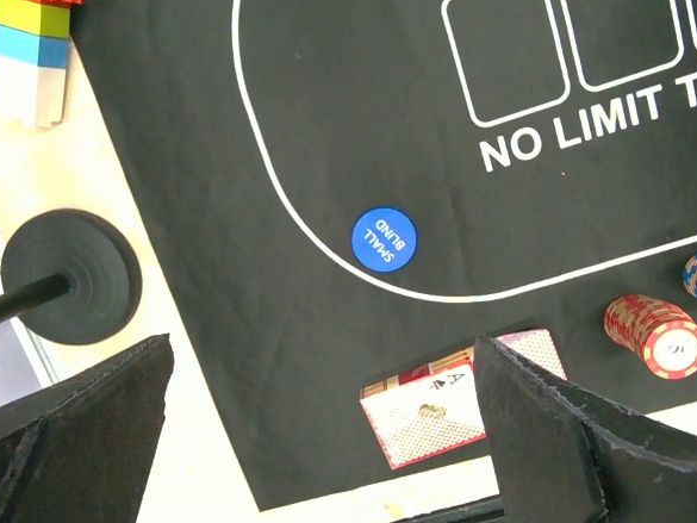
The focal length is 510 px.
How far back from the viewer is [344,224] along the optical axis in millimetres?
389

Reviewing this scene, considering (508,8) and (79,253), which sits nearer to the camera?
(508,8)

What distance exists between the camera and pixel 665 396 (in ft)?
1.316

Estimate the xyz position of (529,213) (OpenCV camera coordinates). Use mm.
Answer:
(134, -35, 379)

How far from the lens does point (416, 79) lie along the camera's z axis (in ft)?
1.195

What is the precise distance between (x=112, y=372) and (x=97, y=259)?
1.045ft

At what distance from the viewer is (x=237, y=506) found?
1.467 feet

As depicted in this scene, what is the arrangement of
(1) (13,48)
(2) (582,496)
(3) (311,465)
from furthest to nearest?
(3) (311,465) > (1) (13,48) > (2) (582,496)

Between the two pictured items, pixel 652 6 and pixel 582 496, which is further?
pixel 652 6

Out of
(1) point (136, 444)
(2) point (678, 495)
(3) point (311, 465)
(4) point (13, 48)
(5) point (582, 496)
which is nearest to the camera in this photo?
(2) point (678, 495)

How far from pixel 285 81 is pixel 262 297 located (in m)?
0.164

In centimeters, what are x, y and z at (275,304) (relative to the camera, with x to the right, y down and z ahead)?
(-5.8, 3.4, 40.6)

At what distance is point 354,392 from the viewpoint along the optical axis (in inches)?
16.44

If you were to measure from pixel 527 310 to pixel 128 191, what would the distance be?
0.322 meters

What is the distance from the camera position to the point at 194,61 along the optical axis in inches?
14.63

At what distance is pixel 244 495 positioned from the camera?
44.4 cm

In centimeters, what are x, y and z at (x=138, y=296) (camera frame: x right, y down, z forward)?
(-16.8, 2.8, 41.0)

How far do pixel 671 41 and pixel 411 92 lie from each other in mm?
181

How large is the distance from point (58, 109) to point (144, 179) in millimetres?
78

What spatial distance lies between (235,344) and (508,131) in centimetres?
26.7

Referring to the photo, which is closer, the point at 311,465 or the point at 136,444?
the point at 136,444

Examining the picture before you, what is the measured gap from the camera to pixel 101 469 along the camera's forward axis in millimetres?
102

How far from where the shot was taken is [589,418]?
0.087m
